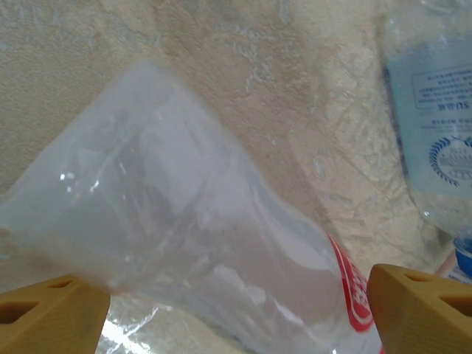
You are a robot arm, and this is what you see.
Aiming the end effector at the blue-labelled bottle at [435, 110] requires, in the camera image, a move up.
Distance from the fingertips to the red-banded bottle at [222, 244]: 0.028 m.
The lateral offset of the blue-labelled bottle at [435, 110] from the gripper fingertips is 0.092 m right.
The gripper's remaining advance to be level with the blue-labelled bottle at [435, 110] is 0.062 m.
